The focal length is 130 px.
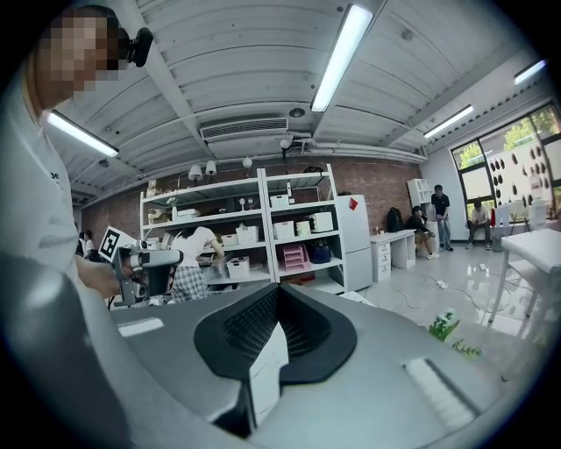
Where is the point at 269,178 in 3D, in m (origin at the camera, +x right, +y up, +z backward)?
(-0.158, 0.587, -1.746)

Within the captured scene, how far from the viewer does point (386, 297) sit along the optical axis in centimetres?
141.8

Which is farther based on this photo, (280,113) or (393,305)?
(280,113)

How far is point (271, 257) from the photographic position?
1655mm

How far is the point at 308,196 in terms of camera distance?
7.970ft

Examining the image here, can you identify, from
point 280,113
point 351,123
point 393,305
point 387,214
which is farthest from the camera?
point 387,214

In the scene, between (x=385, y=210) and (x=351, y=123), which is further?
(x=385, y=210)

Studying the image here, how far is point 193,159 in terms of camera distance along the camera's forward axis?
95.74 inches

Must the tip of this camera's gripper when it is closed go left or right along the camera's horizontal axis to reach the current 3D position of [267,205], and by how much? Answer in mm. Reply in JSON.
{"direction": "left", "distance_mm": 167}

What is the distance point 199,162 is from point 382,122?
3.684 metres

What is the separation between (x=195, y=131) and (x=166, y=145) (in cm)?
85.3

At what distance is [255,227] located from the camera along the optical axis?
172.6cm

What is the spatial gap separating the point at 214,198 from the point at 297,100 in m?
2.082

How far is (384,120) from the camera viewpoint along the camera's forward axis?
70.89 inches

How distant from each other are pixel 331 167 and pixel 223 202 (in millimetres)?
2264

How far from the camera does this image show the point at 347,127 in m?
2.129

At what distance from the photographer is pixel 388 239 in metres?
1.955

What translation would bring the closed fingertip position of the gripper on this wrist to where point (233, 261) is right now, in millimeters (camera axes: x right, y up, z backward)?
(-634, -488, -1586)

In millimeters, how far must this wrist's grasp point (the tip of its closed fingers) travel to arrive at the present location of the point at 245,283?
1955

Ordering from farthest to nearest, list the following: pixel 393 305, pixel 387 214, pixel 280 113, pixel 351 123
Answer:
pixel 387 214 > pixel 351 123 > pixel 280 113 > pixel 393 305

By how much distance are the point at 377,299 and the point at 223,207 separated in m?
2.860

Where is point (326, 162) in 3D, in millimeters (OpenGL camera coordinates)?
(948, 1235, -2562)

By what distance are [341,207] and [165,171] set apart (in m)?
3.378

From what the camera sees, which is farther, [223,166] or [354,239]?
[223,166]

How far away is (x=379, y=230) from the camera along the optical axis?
2.540 m

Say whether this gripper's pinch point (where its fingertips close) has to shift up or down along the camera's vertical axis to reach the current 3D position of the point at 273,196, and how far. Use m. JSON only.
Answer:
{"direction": "up", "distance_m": 0.383}

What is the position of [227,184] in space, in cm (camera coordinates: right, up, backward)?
(-72.9, 50.4, -169.4)
